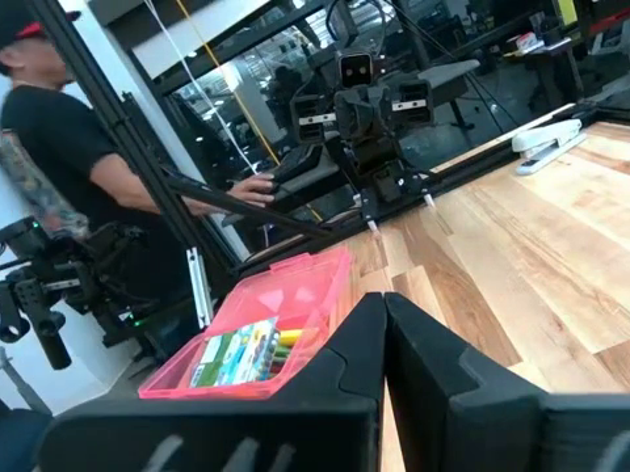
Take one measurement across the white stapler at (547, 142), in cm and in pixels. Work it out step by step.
Actual size: about 5.4 cm
Opposite edges: (543, 127), (552, 160)
Apparent size = sqrt((552 - 543)^2 + (160 - 127)^2) = 34 px
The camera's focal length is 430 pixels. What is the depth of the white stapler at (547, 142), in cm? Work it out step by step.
Distance = focal length * actual size / apparent size = 430 * 5.4 / 34 = 68.3 cm
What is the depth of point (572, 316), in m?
0.348
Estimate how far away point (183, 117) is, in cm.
374.8
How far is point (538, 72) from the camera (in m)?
2.571
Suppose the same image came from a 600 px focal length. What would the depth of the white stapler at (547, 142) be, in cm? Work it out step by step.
Distance = focal length * actual size / apparent size = 600 * 5.4 / 34 = 95.3 cm
